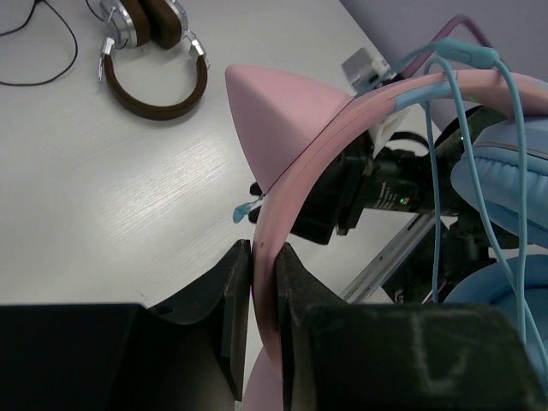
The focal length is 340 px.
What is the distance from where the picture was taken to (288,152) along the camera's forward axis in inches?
4.62

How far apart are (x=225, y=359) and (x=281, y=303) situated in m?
0.018

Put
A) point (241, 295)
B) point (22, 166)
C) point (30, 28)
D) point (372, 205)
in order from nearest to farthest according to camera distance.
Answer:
point (241, 295) < point (372, 205) < point (22, 166) < point (30, 28)

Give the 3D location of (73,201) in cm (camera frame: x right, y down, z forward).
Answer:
(-26.7, -1.1, 43.7)

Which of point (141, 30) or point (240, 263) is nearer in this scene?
point (240, 263)

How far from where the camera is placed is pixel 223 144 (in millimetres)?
538

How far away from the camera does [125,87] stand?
0.503 m

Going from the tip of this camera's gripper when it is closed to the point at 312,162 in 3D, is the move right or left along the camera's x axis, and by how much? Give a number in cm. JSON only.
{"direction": "right", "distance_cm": 1.8}

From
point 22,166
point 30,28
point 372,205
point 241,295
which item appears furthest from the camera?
point 30,28

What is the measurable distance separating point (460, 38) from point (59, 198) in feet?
2.360

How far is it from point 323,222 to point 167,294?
10.03 inches

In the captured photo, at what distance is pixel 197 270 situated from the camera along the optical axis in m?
0.470

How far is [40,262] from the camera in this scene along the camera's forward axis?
406 mm

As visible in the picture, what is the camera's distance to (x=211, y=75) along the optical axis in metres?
0.565

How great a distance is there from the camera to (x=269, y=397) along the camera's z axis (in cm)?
15.9

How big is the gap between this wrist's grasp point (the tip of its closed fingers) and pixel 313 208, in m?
0.162

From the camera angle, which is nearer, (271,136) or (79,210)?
(271,136)

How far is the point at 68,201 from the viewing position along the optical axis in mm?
435

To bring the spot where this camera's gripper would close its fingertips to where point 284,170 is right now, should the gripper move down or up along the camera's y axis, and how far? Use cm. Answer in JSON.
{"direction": "up", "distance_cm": 3.0}

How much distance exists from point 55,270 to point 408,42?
0.751 meters

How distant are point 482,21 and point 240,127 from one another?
2.181ft

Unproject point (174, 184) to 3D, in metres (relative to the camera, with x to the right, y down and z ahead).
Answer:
(-0.150, -0.038, 0.492)

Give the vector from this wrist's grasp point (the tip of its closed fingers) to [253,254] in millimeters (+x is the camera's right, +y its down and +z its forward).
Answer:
(-3, 0, -25)

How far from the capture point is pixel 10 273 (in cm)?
39.2

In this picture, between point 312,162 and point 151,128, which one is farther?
point 151,128

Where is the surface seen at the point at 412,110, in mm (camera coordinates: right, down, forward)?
(293, -217, 719)

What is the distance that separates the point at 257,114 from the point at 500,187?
100mm
